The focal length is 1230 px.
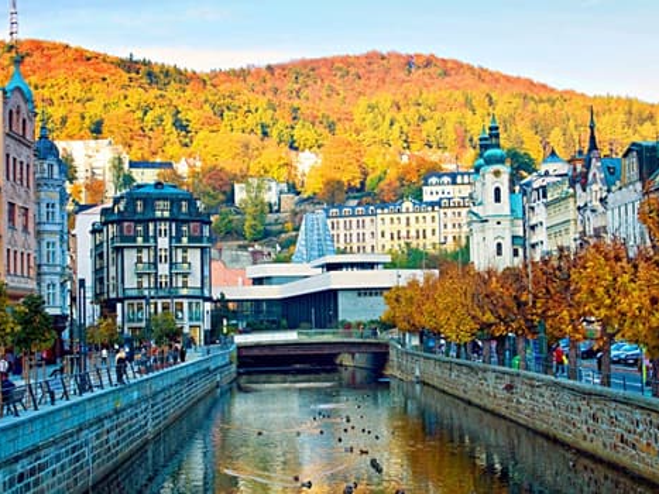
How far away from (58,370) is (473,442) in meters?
18.2

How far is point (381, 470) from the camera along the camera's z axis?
42.9m

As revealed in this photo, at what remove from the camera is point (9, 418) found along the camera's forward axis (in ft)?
96.7

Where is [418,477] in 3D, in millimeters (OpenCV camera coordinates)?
(2971, 7708, 41186)

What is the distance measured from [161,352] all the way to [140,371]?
57.9 ft

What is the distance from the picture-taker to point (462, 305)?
73785 millimetres

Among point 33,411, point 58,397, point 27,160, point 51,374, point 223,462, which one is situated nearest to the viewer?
point 33,411

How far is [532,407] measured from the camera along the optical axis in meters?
51.1

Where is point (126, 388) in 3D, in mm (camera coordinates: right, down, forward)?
(-7410, 5173, 45092)

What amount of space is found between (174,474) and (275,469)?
378 cm

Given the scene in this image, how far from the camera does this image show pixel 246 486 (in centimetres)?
4004

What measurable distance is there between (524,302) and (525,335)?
1715 millimetres

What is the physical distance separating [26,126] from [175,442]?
2444 cm

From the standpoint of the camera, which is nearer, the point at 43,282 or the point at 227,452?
the point at 227,452

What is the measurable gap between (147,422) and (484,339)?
2472 cm

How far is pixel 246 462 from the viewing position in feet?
152

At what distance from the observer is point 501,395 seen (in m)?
58.3

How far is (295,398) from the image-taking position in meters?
79.9

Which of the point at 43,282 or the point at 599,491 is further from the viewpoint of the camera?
the point at 43,282

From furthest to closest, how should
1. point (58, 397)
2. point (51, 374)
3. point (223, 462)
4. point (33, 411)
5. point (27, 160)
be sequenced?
point (27, 160) > point (51, 374) > point (223, 462) > point (58, 397) > point (33, 411)

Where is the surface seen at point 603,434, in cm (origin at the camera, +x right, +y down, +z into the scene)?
(880, 601, 3955)

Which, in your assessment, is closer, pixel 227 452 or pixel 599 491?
pixel 599 491

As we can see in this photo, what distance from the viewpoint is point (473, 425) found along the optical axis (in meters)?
56.0
